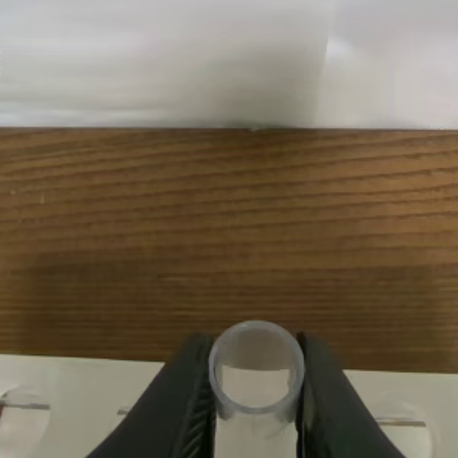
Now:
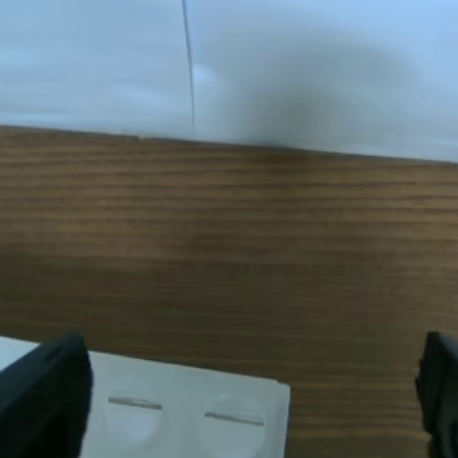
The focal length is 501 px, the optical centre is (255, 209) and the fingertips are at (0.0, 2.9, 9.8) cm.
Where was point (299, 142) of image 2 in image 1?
[438, 121]
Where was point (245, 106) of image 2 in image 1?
[383, 82]
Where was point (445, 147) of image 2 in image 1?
out of view
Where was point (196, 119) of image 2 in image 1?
[320, 103]
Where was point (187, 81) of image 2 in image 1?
[317, 60]
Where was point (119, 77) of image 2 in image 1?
[238, 60]
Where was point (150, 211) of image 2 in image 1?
[280, 213]
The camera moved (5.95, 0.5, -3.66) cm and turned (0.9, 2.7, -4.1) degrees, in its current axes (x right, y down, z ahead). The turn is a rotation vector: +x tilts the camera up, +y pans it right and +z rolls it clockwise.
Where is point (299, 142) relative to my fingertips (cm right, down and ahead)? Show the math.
Match in image 1: (438, 121)
Lens distortion: small
With the camera's turn undone = (438, 121) rotated by (-0.9, -2.7, 4.1) degrees = (417, 143)
Parallax in x = 417 - 299 = 118 px
Pixels from centre = 417 - 255 = 162 px
Depth = (focal length × move right - pixels from centre × move ahead) / parallax = (501 × 5.95 - 162 × (-3.66)) / 118 = (2980.95 - (-592.92)) / 118 = 3573.87 / 118 = 30.3 cm
Right of the camera = (x - centre x) × depth / focal length = (299 - 255) × 30.3 / 501 = 2.7 cm
Down from the camera = (y - centre y) × depth / focal length = (142 - 209) × 30.3 / 501 = -4.1 cm
Offset = (right, down, depth) - fingertips = (2.7, -4.1, 30.3) - (0.0, 2.9, 9.8) = (2.7, -7.0, 20.5) cm
Between the fingers? no
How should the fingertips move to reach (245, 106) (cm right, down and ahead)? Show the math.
Match in image 1: (383, 82)
Lens distortion: small
With the camera's turn undone = (383, 82) rotated by (-0.9, -2.7, 4.1) degrees = (366, 100)
Parallax in x = 366 - 245 = 121 px
Pixels from centre = 366 - 255 = 111 px
Depth = (focal length × move right - pixels from centre × move ahead) / parallax = (501 × 5.95 - 111 × (-3.66)) / 121 = (2980.95 - (-406.26)) / 121 = 3387.21 / 121 = 28.0 cm
Right of the camera = (x - centre x) × depth / focal length = (245 - 255) × 28.0 / 501 = -0.6 cm
Down from the camera = (y - centre y) × depth / focal length = (106 - 209) × 28.0 / 501 = -5.8 cm
Offset = (right, down, depth) - fingertips = (-0.6, -5.8, 28.0) - (0.0, 2.9, 9.8) = (-0.6, -8.7, 18.2) cm
Between the fingers? no
